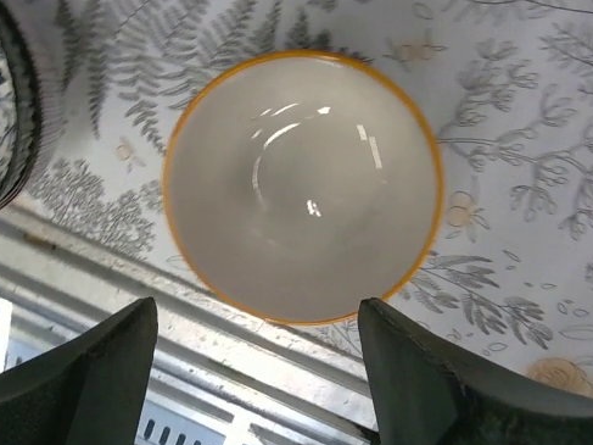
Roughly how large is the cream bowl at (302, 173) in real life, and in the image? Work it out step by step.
True span ≈ 11.0 cm
Edge pixels: (163, 187), (441, 187)
Apparent span = 441 - 163 = 278 px
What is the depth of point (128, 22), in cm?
23.2
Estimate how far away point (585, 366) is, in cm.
24.1
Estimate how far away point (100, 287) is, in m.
0.29
